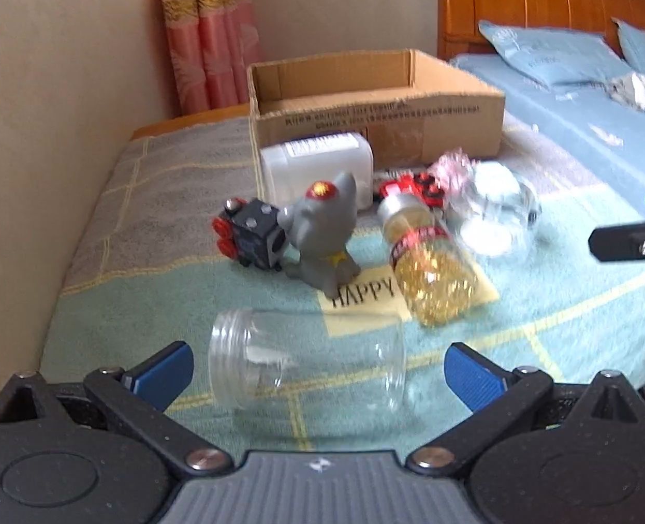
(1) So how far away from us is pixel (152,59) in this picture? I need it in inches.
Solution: 25.1 in.
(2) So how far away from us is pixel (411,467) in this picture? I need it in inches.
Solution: 2.3 in.
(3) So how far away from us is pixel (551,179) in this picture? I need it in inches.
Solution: 14.1 in.
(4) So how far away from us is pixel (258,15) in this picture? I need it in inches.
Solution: 47.8 in.
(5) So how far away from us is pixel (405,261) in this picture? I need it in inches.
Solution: 9.3 in.
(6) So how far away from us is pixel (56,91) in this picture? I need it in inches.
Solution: 11.5 in.
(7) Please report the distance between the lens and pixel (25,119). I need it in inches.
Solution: 9.5 in.
